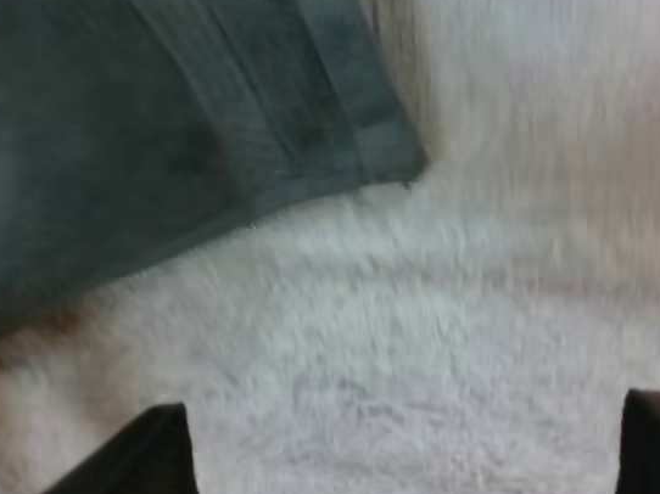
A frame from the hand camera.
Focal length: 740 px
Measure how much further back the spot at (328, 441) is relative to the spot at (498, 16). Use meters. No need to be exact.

Approximately 0.05 meters.

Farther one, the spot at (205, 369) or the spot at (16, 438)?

The spot at (16, 438).

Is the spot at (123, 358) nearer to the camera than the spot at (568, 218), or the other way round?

The spot at (568, 218).

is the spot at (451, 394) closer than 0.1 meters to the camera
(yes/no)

No.

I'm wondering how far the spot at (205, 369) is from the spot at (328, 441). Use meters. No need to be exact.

Approximately 0.06 meters.

